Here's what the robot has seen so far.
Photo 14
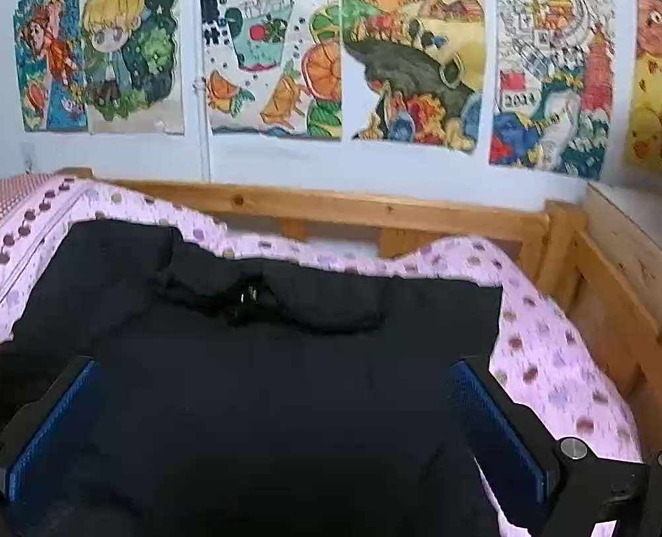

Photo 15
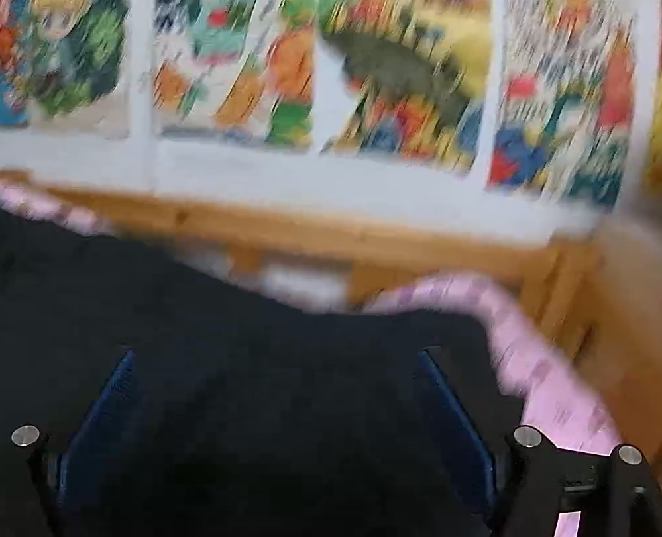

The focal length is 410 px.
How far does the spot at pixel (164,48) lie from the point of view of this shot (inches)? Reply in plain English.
It's 21.9 inches away.
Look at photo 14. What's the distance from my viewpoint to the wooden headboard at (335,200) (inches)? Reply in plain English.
The wooden headboard at (335,200) sits about 29.1 inches away.
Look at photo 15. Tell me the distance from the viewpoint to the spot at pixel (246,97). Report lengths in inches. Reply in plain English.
Its depth is about 23.1 inches.
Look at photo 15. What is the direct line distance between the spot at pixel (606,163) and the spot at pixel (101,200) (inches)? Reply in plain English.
About 34.4 inches.
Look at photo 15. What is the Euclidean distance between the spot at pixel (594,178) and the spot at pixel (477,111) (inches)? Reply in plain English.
9.6 inches or so.
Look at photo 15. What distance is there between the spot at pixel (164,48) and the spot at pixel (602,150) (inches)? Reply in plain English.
roughly 29.5 inches
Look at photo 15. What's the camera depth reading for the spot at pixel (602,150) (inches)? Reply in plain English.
Approximately 21.9 inches.
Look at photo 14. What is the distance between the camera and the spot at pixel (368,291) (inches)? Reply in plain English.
It's roughly 17.3 inches from the lens.
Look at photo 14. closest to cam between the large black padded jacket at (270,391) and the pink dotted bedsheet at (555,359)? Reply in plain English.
Pretty sure it's the large black padded jacket.
